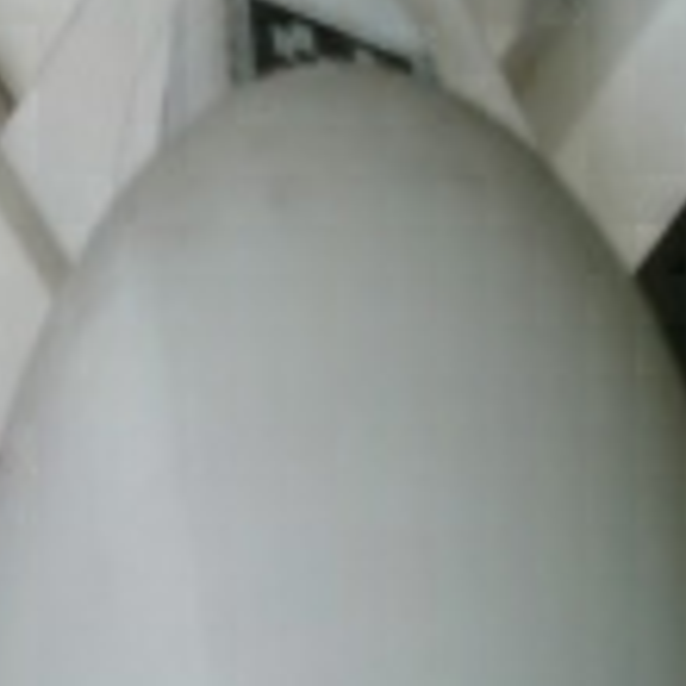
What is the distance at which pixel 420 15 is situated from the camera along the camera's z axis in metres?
0.136

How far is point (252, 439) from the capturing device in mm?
57

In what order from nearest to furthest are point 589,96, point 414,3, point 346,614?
point 346,614
point 414,3
point 589,96

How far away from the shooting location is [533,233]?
0.220 ft

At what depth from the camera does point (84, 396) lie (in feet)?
0.208

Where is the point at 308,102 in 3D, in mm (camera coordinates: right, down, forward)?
(-2, -10, 70)

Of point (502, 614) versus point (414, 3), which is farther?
point (414, 3)

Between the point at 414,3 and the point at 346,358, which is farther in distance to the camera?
the point at 414,3

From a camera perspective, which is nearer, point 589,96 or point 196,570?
point 196,570

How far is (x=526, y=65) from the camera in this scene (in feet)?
0.630

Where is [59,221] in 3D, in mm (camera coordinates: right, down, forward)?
(-40, -10, 135)

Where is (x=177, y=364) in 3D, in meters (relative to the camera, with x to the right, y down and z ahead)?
(-0.010, 0.001, 0.060)

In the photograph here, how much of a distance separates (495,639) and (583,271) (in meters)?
0.019

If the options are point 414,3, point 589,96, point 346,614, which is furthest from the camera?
point 589,96

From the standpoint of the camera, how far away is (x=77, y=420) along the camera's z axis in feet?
0.207

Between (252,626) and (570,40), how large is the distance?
149mm

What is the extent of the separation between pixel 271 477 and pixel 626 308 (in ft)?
0.093

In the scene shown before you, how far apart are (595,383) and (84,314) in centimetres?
3.4

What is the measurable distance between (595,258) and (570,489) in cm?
1.4

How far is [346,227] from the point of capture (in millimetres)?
63

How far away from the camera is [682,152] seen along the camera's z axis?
7.07 inches

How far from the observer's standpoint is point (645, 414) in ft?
0.219
